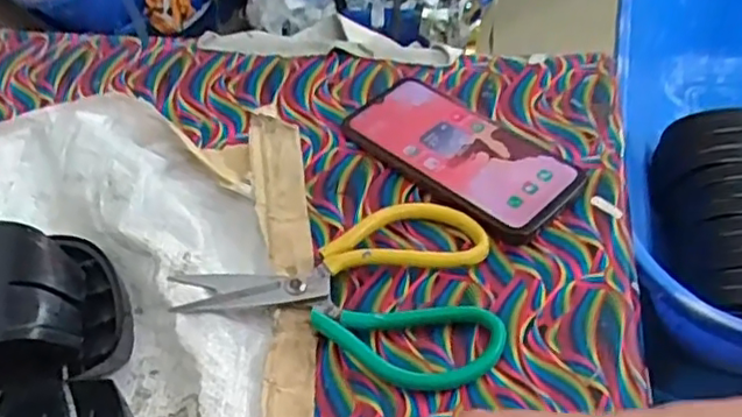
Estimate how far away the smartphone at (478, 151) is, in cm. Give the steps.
Edges: (372, 99), (557, 213)
Physical span across the line of sight ≈ 14.7 cm
Span in the image = √((557 - 372)² + (213 - 99)²) = 217 px
Focal length ≈ 690 px
Distance = focal length × physical span / span in the image = 690 × 14.7 / 217 = 46.7 cm
